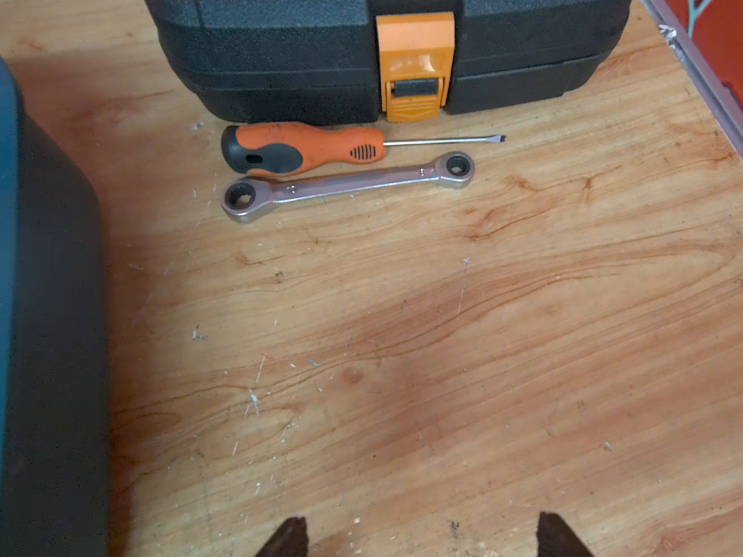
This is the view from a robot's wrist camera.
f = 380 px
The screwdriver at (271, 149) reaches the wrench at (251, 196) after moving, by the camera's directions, 0.014 meters left, 0.020 meters down and 0.009 meters forward.
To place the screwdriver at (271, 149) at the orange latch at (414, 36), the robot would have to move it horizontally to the right in the image.
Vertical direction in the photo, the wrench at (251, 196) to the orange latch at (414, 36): up.
